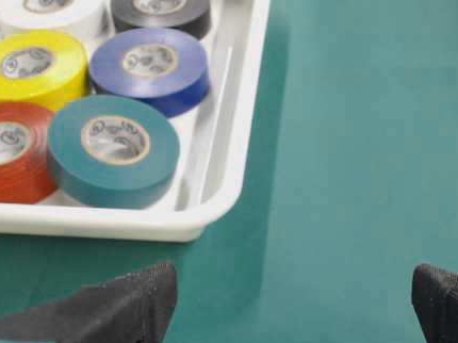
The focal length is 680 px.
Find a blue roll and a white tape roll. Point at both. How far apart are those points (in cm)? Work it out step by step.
Blue roll: at (153, 66), depth ~ 43.8 cm
White tape roll: at (80, 18), depth ~ 46.3 cm
Gap in the image plane ~ 6.8 cm
Depth gap = 46.3 - 43.8 = 2.5 cm
Total distance = sqrt(gap in the image plane**2 + depth gap**2) = sqrt(6.8**2 + 2.5**2) = 7.2 cm
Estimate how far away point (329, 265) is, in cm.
35.2
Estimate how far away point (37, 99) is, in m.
0.410
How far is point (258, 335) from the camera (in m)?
0.324
